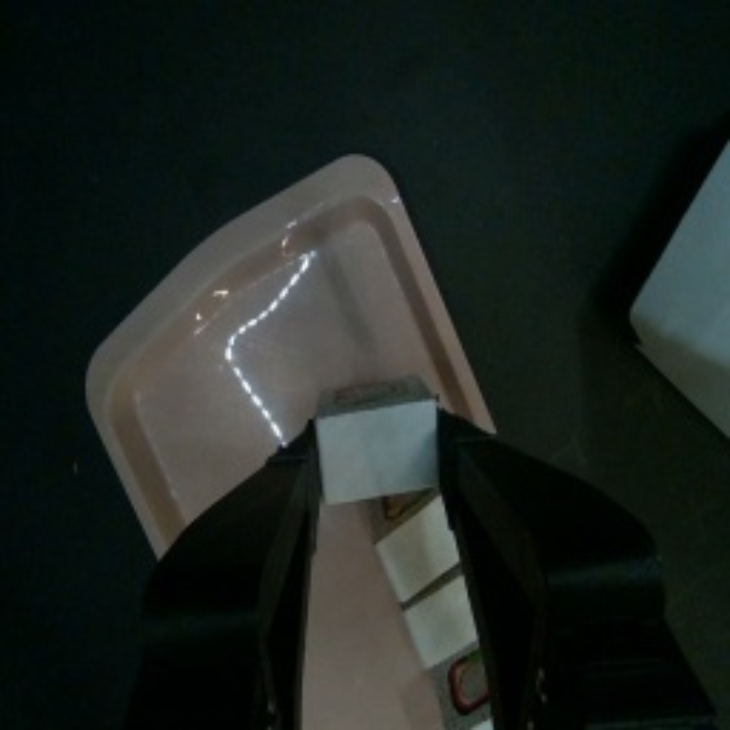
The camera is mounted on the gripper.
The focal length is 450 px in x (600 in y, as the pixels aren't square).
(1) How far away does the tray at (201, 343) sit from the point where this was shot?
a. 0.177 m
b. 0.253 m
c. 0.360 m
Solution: a. 0.177 m
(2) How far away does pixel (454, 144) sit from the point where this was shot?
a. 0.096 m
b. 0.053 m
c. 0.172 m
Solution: c. 0.172 m
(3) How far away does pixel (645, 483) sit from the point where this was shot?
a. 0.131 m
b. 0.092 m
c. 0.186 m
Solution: c. 0.186 m
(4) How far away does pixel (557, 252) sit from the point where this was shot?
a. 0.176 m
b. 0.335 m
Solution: a. 0.176 m
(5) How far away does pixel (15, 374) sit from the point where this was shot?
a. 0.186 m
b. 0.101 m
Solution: a. 0.186 m
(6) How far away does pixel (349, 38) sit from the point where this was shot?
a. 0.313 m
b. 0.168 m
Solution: b. 0.168 m
